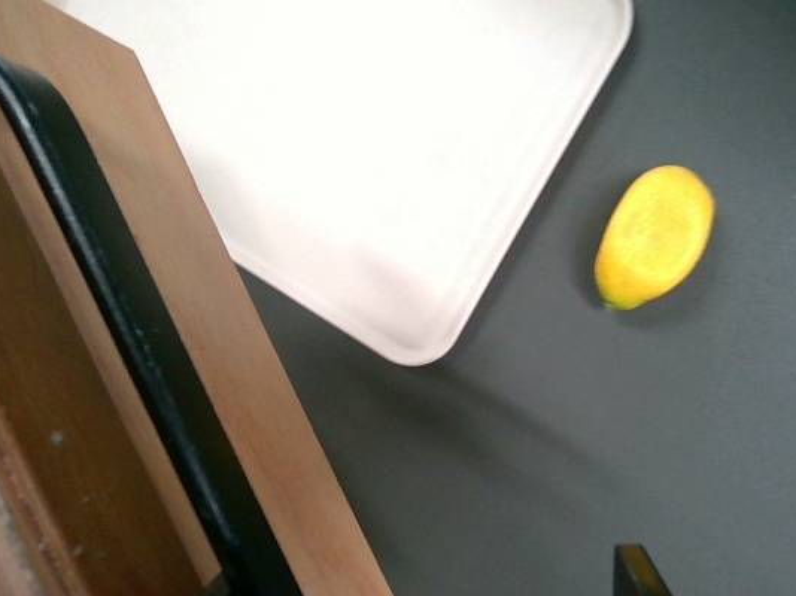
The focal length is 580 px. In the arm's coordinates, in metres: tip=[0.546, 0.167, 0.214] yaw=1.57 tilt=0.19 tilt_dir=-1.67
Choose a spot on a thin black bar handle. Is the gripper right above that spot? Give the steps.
Thin black bar handle: pixel (157, 386)
Where the gripper would land: (529, 399)
Gap right in the picture ≈ -0.040 m
Gap up in the picture ≈ 0.054 m
Picture right, in the arm's axes = (cos(yaw), sin(yaw)) = (cos(1.57), sin(1.57)) = (0.001, 1.000)
Picture up, in the arm's axes = (-sin(yaw), cos(yaw)) = (-1.000, 0.001)
Move = gap right × picture right + gap up × picture up = -0.040 × (0.001, 1.000) + 0.054 × (-1.000, 0.001) = (-0.054, -0.040) m
Goal = tip + move = (0.546, 0.167) + (-0.054, -0.040) = (0.492, 0.127) m
Distance to move = √((-0.054)² + (-0.040)²) = 0.067 m
Lined up (within 0.02 m)? 0.067 ≥ 0.02, so no
